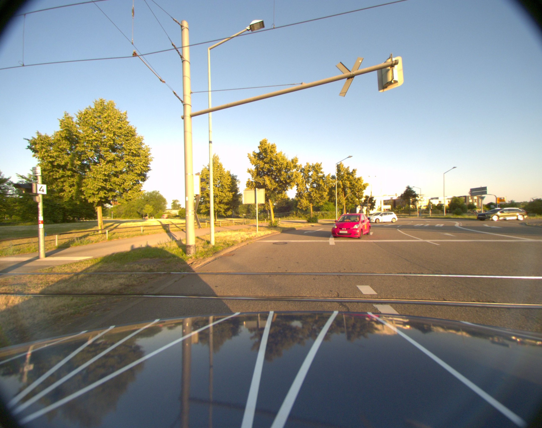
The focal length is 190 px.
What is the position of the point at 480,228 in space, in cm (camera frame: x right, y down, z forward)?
(1590, 96, 1450)

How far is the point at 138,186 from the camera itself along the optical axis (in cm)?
1434

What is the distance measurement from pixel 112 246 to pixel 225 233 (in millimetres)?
7141

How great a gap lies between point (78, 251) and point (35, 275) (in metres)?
4.35

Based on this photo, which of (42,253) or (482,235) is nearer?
(42,253)

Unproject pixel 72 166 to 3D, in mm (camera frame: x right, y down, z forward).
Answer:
(-11817, -2947, 11263)

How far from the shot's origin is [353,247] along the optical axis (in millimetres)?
8777

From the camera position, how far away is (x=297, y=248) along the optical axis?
9.18 m

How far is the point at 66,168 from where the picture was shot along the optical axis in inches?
467

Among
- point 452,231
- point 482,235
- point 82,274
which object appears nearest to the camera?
point 82,274

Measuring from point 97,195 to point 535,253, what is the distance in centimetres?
2167

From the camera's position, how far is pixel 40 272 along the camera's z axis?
6114 mm

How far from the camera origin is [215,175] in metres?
22.2

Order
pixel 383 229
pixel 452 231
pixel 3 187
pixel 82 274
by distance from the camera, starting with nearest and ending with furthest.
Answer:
pixel 82 274, pixel 452 231, pixel 383 229, pixel 3 187

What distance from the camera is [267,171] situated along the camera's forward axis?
20930 mm

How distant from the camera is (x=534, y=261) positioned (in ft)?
18.6

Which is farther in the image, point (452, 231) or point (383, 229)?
point (383, 229)

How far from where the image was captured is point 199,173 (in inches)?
971

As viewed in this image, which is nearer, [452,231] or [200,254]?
[200,254]

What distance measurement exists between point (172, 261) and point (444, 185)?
2102 inches

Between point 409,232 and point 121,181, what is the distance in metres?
20.3

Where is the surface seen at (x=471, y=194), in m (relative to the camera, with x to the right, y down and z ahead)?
(31.57, -3.48, 30.18)

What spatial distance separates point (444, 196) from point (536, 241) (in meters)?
41.1
